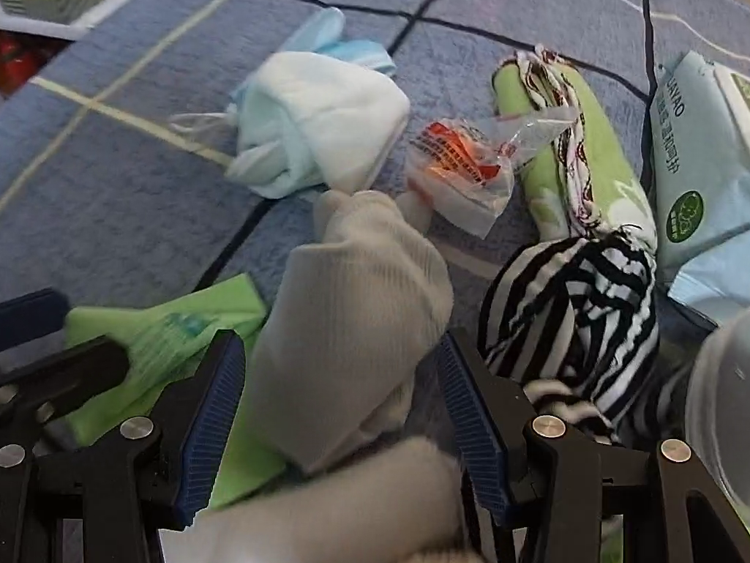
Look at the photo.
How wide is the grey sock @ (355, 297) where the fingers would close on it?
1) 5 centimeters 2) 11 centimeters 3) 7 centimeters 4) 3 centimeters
1
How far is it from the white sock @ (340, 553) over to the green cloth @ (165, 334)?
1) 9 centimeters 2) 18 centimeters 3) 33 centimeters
1
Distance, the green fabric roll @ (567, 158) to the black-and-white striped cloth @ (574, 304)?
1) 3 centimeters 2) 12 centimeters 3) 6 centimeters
3
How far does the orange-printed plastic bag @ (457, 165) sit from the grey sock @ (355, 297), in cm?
7 centimeters
